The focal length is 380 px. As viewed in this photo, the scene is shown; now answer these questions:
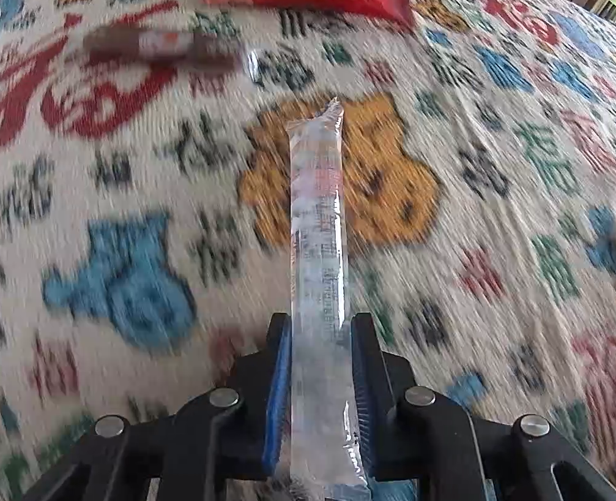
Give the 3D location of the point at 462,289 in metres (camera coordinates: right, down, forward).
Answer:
(0.064, 0.017, 0.147)

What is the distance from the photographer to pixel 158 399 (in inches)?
4.36

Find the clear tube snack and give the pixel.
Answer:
[318,236]

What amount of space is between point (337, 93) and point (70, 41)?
166 mm

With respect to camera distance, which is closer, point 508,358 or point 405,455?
point 405,455

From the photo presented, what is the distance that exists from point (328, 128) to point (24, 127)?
150 millimetres

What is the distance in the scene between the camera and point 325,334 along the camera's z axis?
115 millimetres

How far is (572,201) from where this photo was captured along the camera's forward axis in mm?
184

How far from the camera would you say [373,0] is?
19.6 centimetres

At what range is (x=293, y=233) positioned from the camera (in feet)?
0.43

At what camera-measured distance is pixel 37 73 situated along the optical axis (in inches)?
6.07

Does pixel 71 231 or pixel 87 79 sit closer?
pixel 71 231

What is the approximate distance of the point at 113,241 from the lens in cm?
12.9

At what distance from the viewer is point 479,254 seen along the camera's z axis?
0.16 meters

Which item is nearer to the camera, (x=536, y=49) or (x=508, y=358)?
(x=508, y=358)

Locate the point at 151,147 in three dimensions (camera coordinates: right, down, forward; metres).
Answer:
(-0.067, -0.043, 0.148)

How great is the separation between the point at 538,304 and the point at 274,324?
0.12 m

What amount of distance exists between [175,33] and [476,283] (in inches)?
7.32
